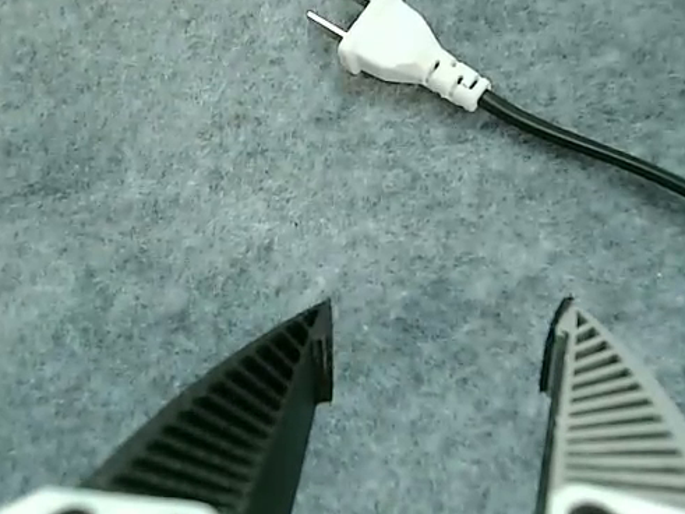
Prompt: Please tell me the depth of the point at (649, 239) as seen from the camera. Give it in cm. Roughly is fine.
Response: around 15 centimeters

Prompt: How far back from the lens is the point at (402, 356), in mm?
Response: around 155 millimeters

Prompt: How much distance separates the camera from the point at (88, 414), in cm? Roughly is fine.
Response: around 17 centimeters

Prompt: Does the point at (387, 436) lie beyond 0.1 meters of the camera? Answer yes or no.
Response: yes

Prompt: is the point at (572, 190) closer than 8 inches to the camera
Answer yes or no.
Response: yes

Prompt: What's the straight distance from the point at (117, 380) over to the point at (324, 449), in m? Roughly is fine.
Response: around 0.06 meters

